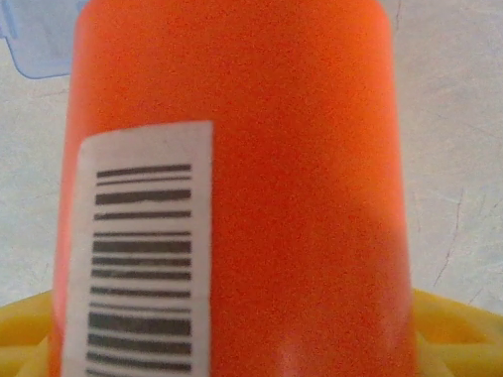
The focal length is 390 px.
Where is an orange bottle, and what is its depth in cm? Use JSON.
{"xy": [233, 238], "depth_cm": 4.6}
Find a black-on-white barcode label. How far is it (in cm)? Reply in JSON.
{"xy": [138, 292], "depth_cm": 4.7}
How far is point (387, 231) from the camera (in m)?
0.055
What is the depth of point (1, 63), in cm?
13.7
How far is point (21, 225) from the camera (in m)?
0.179
